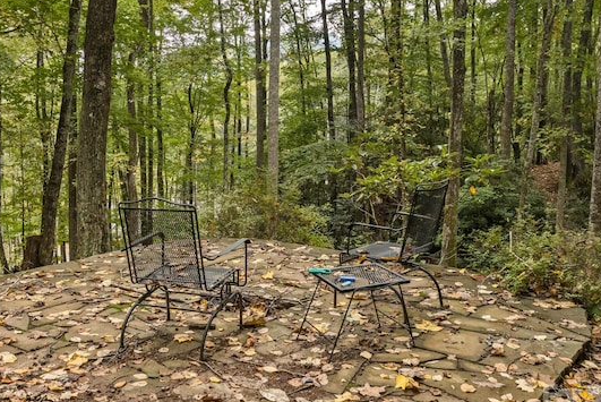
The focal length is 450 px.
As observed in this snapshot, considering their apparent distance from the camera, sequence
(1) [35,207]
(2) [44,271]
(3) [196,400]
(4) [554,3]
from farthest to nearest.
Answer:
1. (1) [35,207]
2. (4) [554,3]
3. (2) [44,271]
4. (3) [196,400]

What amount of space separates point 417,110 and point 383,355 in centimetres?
964

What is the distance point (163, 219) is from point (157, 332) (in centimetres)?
85

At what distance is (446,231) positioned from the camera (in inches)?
236

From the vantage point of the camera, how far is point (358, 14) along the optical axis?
38.9 feet

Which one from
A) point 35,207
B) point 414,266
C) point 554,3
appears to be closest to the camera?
point 414,266

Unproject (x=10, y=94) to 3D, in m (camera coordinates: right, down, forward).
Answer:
(-6.15, -2.25, 9.45)

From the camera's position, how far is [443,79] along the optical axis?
14.4 m

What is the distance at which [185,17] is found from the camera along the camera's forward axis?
12.9 metres

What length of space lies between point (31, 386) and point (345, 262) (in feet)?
8.84

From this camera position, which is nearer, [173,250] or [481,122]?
[173,250]

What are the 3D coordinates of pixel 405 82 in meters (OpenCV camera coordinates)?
(2.39, -2.70, 10.21)

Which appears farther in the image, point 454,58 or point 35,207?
point 35,207

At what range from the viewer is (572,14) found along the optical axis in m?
9.42

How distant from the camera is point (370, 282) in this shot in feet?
10.5

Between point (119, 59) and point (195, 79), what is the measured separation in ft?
10.6

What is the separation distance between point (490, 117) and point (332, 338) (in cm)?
1380

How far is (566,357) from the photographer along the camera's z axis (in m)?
2.88

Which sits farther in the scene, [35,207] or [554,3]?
[35,207]

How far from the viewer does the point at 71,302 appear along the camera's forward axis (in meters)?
3.92

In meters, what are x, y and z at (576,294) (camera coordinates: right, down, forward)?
(2.43, 0.83, 3.93)

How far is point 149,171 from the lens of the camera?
13.7 meters

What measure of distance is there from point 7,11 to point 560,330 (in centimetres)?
764
